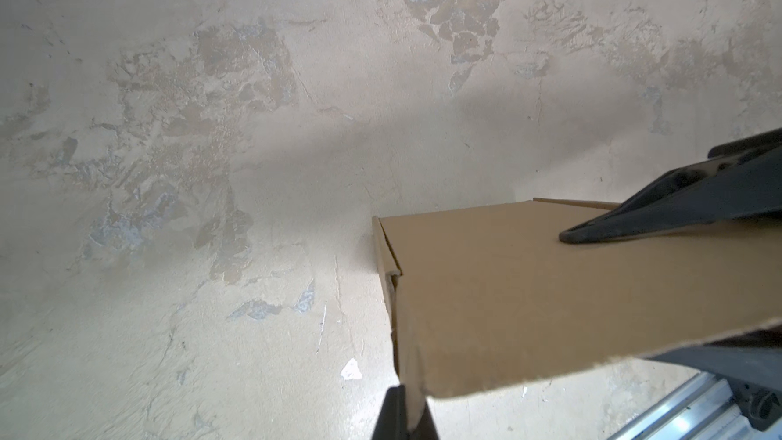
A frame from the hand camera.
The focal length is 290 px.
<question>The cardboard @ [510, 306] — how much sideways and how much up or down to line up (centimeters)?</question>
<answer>right 3 cm, up 3 cm</answer>
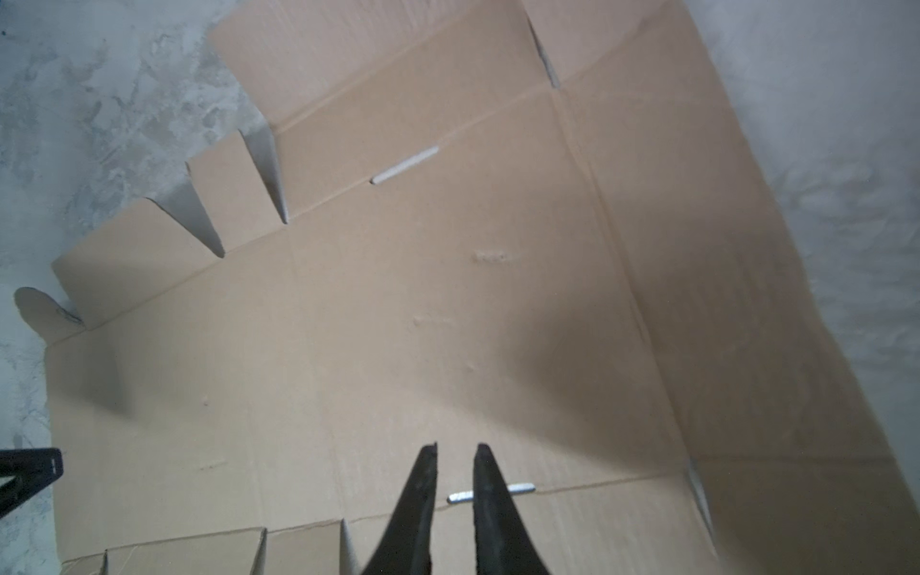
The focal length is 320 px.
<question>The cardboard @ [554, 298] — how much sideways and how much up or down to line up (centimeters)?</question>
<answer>right 4 cm, up 2 cm</answer>
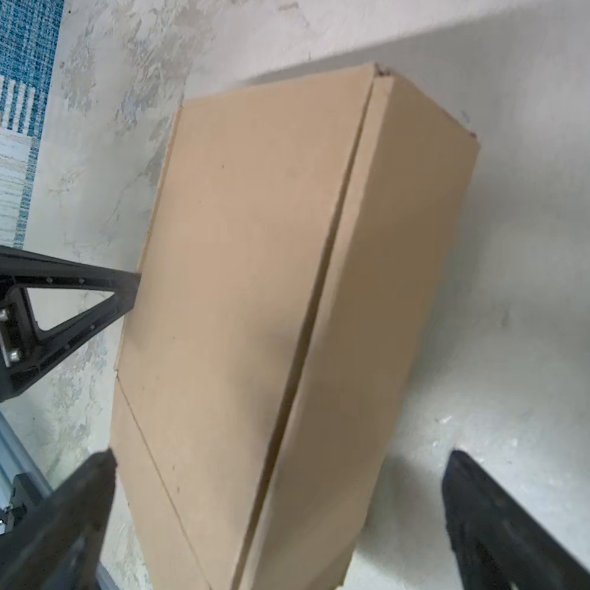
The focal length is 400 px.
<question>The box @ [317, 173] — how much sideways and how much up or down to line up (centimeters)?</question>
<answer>right 1 cm, up 5 cm</answer>
